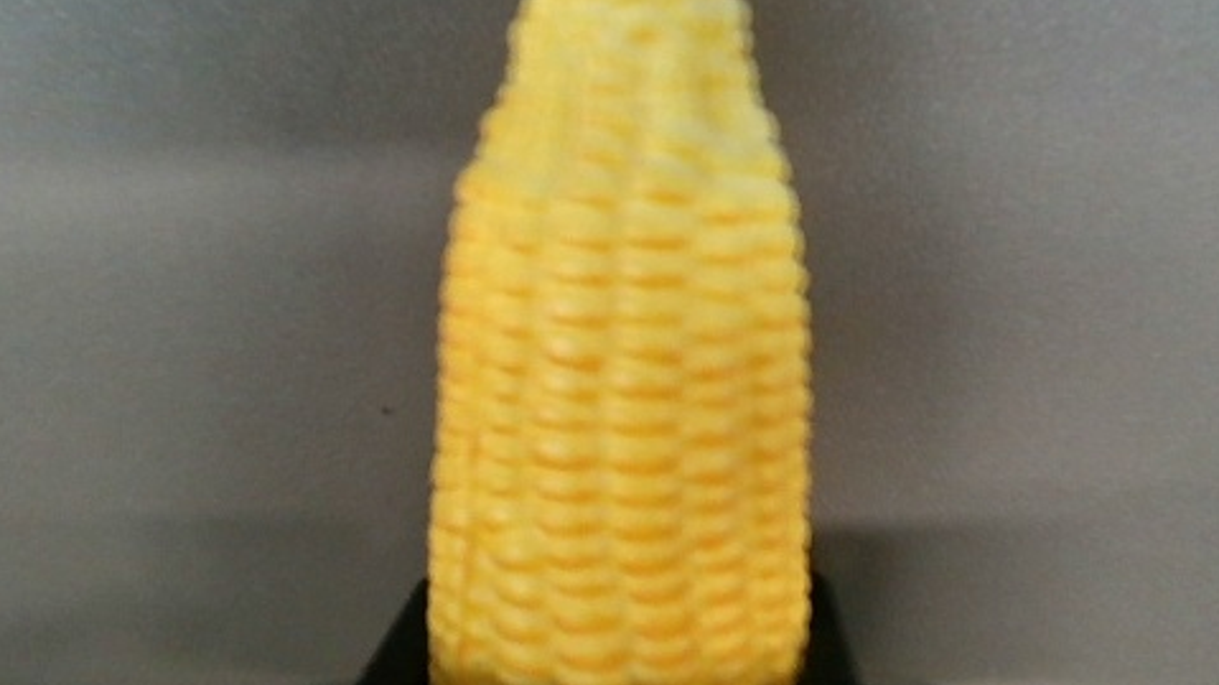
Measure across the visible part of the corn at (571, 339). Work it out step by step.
Physical span ≈ 4.1 cm
Opposite edges: (441, 339), (808, 339)
Apparent span = 808 - 441 = 367 px
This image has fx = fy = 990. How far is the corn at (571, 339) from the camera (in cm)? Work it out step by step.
Depth = focal length · physical span / apparent span = 990 · 4.1 / 367 = 11.1 cm
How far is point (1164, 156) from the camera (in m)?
0.128
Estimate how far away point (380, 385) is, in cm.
14.4
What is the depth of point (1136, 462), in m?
0.142
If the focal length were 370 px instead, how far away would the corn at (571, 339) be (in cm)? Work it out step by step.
Depth = focal length · physical span / apparent span = 370 · 4.1 / 367 = 4.1 cm
